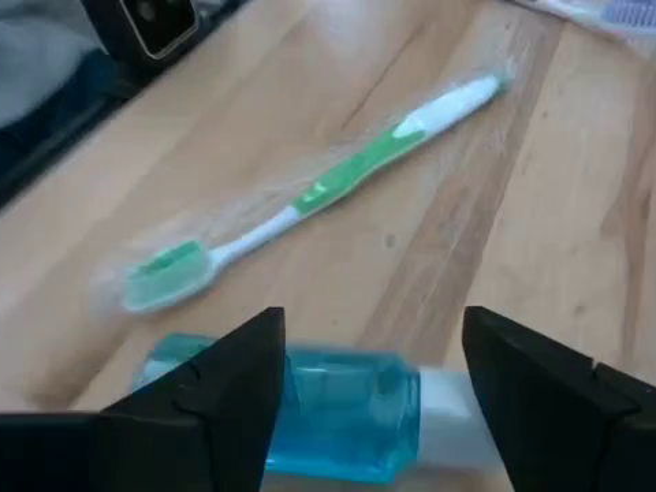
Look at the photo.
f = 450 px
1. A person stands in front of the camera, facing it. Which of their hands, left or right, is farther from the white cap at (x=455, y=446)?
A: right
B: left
A
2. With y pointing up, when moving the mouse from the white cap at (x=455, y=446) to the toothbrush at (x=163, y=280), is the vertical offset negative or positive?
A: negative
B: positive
B
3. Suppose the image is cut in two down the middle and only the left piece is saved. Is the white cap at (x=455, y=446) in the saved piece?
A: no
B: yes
A
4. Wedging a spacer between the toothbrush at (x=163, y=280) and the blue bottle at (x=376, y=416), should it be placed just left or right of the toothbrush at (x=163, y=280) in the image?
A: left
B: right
B
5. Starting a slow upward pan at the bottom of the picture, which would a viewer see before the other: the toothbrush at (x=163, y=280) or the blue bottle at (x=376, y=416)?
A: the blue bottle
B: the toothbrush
A
